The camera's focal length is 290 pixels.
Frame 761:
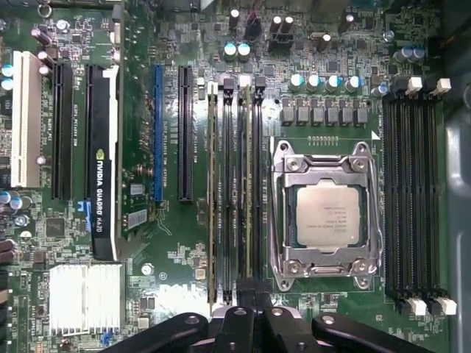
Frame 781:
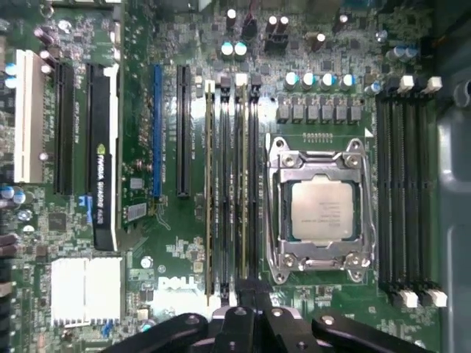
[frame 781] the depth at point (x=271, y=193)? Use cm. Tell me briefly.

Somewhere near 20.5 cm.

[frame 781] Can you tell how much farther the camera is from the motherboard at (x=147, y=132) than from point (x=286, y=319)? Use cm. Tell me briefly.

Something like 7.2 cm.

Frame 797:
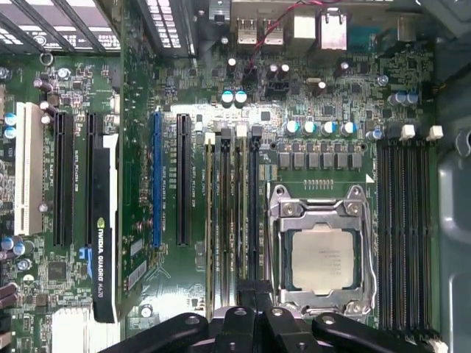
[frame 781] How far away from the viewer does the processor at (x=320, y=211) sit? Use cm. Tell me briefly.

Maybe 20.1 cm.

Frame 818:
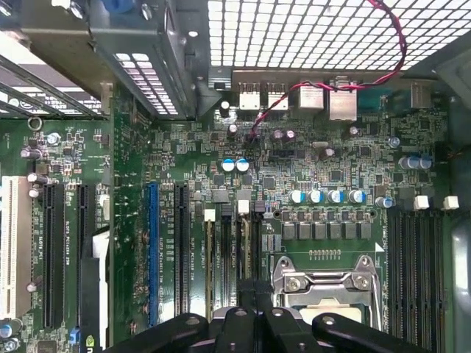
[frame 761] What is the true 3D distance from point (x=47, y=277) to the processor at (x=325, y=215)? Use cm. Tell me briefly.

~19.0 cm

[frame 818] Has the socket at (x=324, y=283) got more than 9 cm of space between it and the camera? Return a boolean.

true

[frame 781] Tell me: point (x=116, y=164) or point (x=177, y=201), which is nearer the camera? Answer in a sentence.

It's point (x=116, y=164).

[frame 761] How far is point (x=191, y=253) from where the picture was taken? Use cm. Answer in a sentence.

Its depth is about 19.7 cm.

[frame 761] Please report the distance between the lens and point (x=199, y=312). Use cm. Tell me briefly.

19.6 cm or so.

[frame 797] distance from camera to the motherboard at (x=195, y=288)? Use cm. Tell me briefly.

20.3 cm, roughly.

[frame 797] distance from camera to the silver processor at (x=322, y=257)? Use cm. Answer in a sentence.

It's about 20.1 cm away.

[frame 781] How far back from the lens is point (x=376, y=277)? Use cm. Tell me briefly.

Estimated at 20.9 cm.

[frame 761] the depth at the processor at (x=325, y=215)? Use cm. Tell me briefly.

Looks like 19.6 cm.

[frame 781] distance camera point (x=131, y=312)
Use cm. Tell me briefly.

Roughly 20.0 cm.

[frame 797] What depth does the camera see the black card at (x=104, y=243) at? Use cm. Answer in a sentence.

The depth is 13.3 cm.

